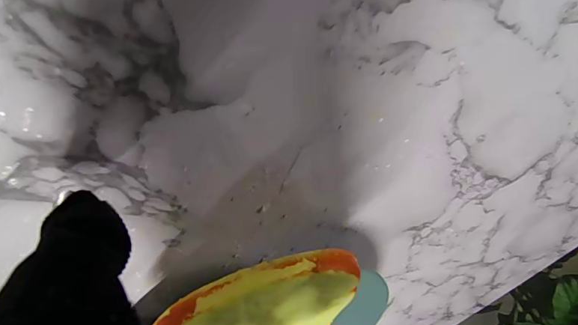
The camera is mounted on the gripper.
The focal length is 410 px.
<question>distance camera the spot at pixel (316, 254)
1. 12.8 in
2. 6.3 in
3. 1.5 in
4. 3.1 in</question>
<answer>2</answer>
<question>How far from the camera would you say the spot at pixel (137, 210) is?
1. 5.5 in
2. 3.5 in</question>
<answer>1</answer>
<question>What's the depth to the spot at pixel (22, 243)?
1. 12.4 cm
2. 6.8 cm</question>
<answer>1</answer>
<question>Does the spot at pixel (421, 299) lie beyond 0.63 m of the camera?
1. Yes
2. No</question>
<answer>2</answer>
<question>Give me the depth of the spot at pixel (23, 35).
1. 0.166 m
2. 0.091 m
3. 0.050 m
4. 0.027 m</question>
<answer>2</answer>
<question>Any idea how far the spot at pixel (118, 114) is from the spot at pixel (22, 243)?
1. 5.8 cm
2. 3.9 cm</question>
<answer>1</answer>
